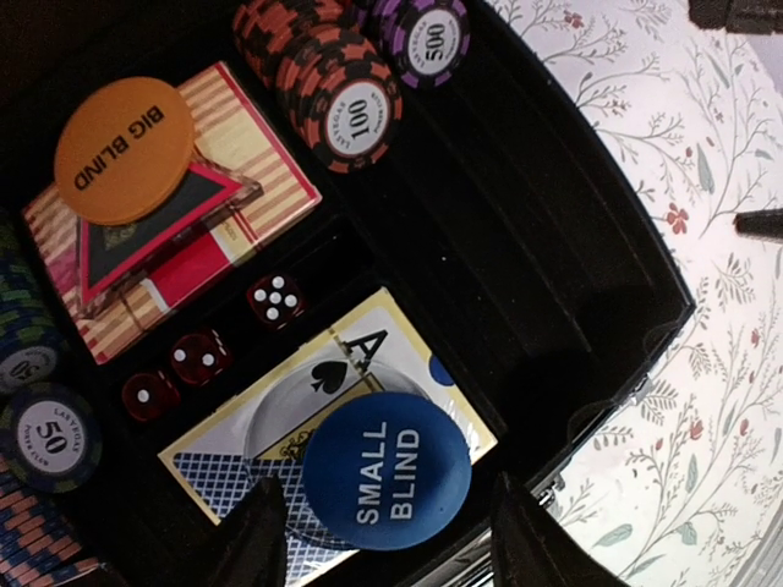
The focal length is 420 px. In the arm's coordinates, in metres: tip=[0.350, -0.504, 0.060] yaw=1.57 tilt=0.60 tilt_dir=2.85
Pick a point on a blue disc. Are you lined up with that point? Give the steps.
Blue disc: pixel (387, 459)
Going straight down, the gripper lands at: (379, 480)
Gap right in the image ≈ 0.002 m
Gap up in the image ≈ 0.006 m
Image right, in the arm's axes = (cos(yaw), sin(yaw)) = (cos(1.57), sin(1.57)) = (0.001, 1.000)
Image up, in the arm's axes = (-sin(yaw), cos(yaw)) = (-1.000, 0.001)
Move = gap right · image right + gap up · image up = 0.002 · (0.001, 1.000) + 0.006 · (-1.000, 0.001) = (-0.006, 0.002) m
New position = tip + move = (0.350, -0.504) + (-0.006, 0.002) = (0.344, -0.502) m
Distance to move = √((-0.006)² + 0.002²) = 0.006 m
Lined up (within 0.02 m)? 0.006 < 0.02, so yes
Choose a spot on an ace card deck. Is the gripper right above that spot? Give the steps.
Ace card deck: pixel (371, 351)
Going straight down, the gripper lands at: (379, 480)
Gap right in the image ≈ -0.001 m
Gap up in the image ≈ 0.036 m
Image right, in the arm's axes = (cos(yaw), sin(yaw)) = (cos(1.57), sin(1.57)) = (0.001, 1.000)
Image up, in the arm's axes = (-sin(yaw), cos(yaw)) = (-1.000, 0.001)
Move = gap right · image right + gap up · image up = -0.001 · (0.001, 1.000) + 0.036 · (-1.000, 0.001) = (-0.036, -0.001) m
New position = tip + move = (0.350, -0.504) + (-0.036, -0.001) = (0.314, -0.505) m
Distance to move = √((-0.036)² + (-0.001)²) = 0.036 m
Lined up (within 0.02 m)? 0.036 ≥ 0.02, so no
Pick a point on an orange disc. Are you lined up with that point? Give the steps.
Orange disc: pixel (124, 153)
Going straight down, the gripper lands at: (379, 480)
Gap right in the image ≈ -0.078 m
Gap up in the image ≈ 0.092 m
Image right, in the arm's axes = (cos(yaw), sin(yaw)) = (cos(1.57), sin(1.57)) = (0.001, 1.000)
Image up, in the arm's axes = (-sin(yaw), cos(yaw)) = (-1.000, 0.001)
Move = gap right · image right + gap up · image up = -0.078 · (0.001, 1.000) + 0.092 · (-1.000, 0.001) = (-0.092, -0.078) m
New position = tip + move = (0.350, -0.504) + (-0.092, -0.078) = (0.258, -0.582) m
Distance to move = √((-0.092)² + (-0.078)²) = 0.121 m
Lined up (within 0.02 m)? 0.121 ≥ 0.02, so no
